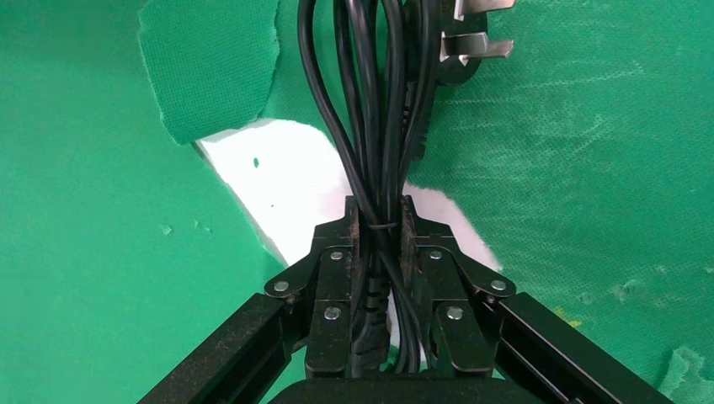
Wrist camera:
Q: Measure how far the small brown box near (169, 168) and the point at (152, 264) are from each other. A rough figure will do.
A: I can't tell, because I don't see any small brown box.
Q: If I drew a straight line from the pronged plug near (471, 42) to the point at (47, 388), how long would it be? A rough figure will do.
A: 39 centimetres.
